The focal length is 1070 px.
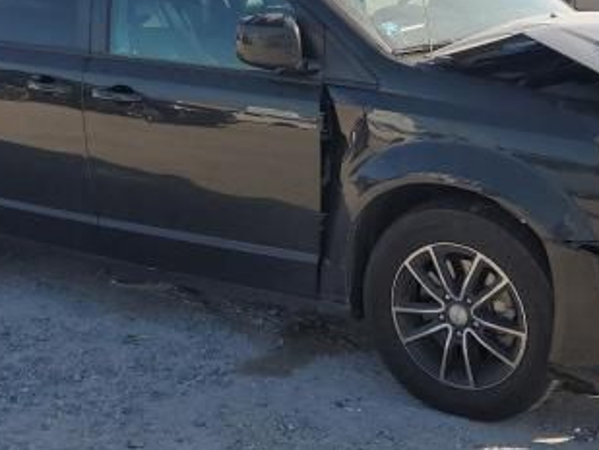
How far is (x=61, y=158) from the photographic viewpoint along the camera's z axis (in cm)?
491

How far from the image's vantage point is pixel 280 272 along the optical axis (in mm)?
4290

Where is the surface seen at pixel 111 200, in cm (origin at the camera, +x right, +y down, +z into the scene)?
(-82, -11, 476)

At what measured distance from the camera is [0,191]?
17.2 feet

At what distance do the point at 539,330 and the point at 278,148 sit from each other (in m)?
1.23

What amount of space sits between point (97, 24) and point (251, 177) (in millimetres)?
1070

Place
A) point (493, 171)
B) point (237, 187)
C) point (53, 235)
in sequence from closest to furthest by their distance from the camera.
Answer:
1. point (493, 171)
2. point (237, 187)
3. point (53, 235)

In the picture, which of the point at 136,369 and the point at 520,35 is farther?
the point at 136,369

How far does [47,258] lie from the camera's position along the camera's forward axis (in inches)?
242

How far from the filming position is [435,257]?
12.5 ft

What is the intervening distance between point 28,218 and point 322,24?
6.28ft

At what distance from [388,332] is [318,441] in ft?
1.58

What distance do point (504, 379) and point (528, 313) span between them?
285 millimetres

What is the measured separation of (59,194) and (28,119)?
1.23 feet

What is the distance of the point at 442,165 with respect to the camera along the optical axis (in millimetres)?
3677

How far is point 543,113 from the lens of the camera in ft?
11.6

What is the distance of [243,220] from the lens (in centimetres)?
433

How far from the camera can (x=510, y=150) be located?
3.57 meters

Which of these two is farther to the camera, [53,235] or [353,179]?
[53,235]

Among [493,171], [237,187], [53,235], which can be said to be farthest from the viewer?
[53,235]

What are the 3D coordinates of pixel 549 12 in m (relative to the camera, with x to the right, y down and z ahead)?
(1.11, -0.95, 4.66)

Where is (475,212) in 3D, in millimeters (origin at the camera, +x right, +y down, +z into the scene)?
(615, -44, 3692)

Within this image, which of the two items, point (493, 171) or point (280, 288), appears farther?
point (280, 288)
